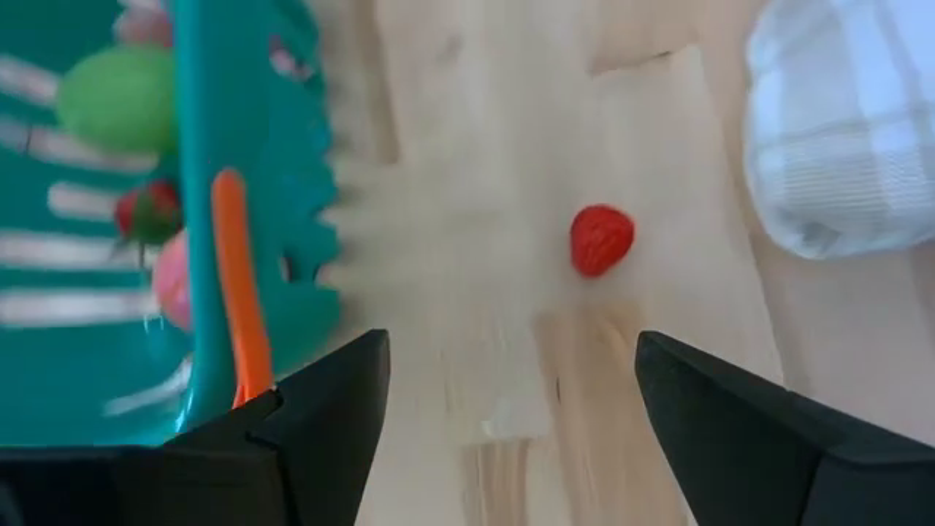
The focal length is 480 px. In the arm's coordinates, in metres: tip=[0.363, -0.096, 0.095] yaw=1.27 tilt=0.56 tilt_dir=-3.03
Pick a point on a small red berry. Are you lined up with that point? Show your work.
Small red berry: pixel (599, 238)
Spot straight below the gripper: (552, 347)
Offset right in the picture ≈ 0.021 m
Offset up in the picture ≈ 0.042 m
Picture right, in the arm's axes = (cos(yaw), sin(yaw)) = (cos(1.27), sin(1.27)) = (0.296, 0.955)
Picture up, in the arm's axes = (-sin(yaw), cos(yaw)) = (-0.955, 0.296)
Move = offset right × picture right + offset up × picture up = 0.021 × (0.296, 0.955) + 0.042 × (-0.955, 0.296) = (-0.034, 0.032) m
Target = tip + move = (0.363, -0.096) + (-0.034, 0.032) = (0.329, -0.064) m
Length of the move = √((-0.034)² + 0.032²) = 0.047 m
Lined up (within 0.02 m)? 0.047 ≥ 0.02, so no
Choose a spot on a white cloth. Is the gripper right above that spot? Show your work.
White cloth: pixel (846, 124)
Spot straight below the gripper: (552, 347)
Offset right in the picture ≈ 0.091 m
Offset up in the picture ≈ 0.063 m
Picture right, in the arm's axes = (cos(yaw), sin(yaw)) = (cos(1.27), sin(1.27)) = (0.296, 0.955)
Picture up, in the arm's axes = (-sin(yaw), cos(yaw)) = (-0.955, 0.296)
Move = offset right × picture right + offset up × picture up = 0.091 × (0.296, 0.955) + 0.063 × (-0.955, 0.296) = (-0.033, 0.106) m
Target = tip + move = (0.363, -0.096) + (-0.033, 0.106) = (0.330, 0.010) m
Length of the move = √((-0.033)² + 0.106²) = 0.111 m
Lined up (within 0.02 m)? 0.111 ≥ 0.02, so no
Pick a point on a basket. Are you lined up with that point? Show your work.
Basket: pixel (240, 219)
Spot straight below the gripper: (552, 347)
Offset right in the picture ≈ -0.080 m
Offset up in the picture ≈ 0.037 m
Picture right, in the arm's axes = (cos(yaw), sin(yaw)) = (cos(1.27), sin(1.27)) = (0.296, 0.955)
Picture up, in the arm's axes = (-sin(yaw), cos(yaw)) = (-0.955, 0.296)
Move = offset right × picture right + offset up × picture up = -0.080 × (0.296, 0.955) + 0.037 × (-0.955, 0.296) = (-0.059, -0.065) m
Target = tip + move = (0.363, -0.096) + (-0.059, -0.065) = (0.304, -0.161) m
Length of the move = √((-0.059)² + (-0.065)²) = 0.088 m
Lined up (within 0.02 m)? 0.088 ≥ 0.02, so no
